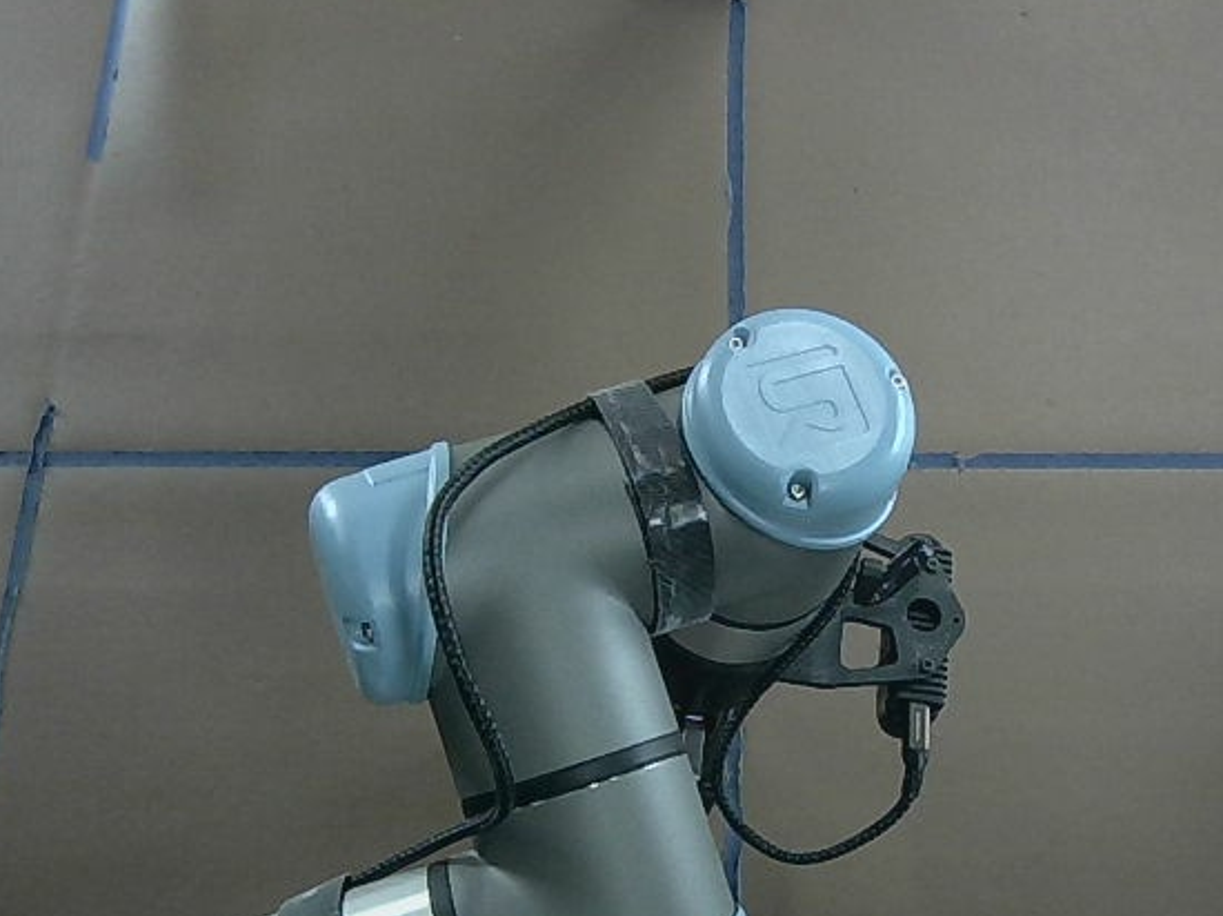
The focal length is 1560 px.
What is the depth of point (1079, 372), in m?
0.925
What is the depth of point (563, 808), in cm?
47.7
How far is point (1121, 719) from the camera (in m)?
0.848
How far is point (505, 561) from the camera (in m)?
0.478
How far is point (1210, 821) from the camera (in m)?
0.825
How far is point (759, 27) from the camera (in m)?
1.016
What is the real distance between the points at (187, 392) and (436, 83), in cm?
25.9
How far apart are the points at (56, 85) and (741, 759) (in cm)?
62.1
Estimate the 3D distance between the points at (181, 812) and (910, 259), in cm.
52.9
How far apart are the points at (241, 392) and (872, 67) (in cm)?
44.7
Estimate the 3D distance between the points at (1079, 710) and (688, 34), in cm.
50.8
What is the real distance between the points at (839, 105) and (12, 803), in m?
0.637
